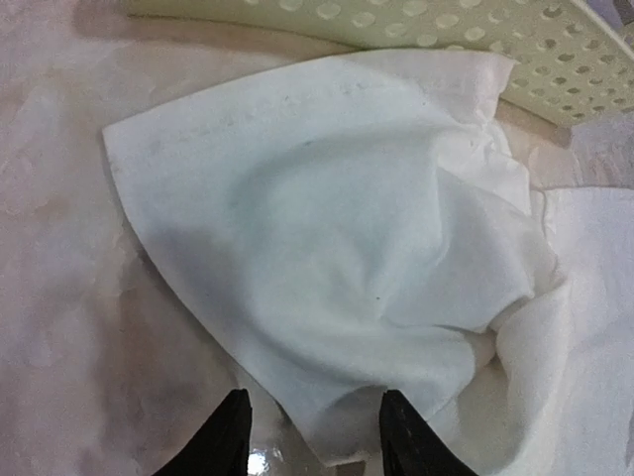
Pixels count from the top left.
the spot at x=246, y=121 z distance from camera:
12.2 cm
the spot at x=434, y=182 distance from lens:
10.6 cm
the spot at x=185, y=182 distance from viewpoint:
11.3 cm
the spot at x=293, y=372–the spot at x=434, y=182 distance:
7.6 cm
